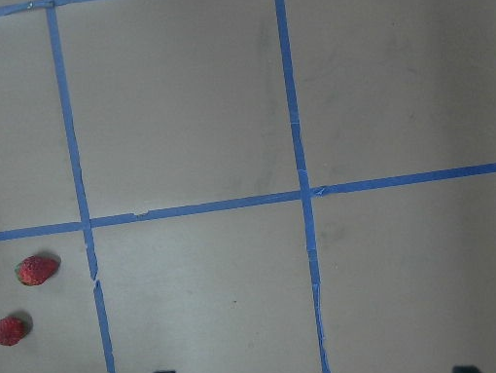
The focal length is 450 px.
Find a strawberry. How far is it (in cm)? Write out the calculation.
Position in the image: (35, 269)
Edges: (26, 259), (46, 279)
Size in pixels = sqrt((46 - 26)**2 + (279 - 259)**2) = 28 px
Physical size ~ 3.0 cm
Distance = focal length * physical size / size in pixels = 450 * 3.0 / 28 = 48.2 cm
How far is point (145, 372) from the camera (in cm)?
51.4
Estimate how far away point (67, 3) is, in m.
0.471
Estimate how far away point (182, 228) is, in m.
0.496
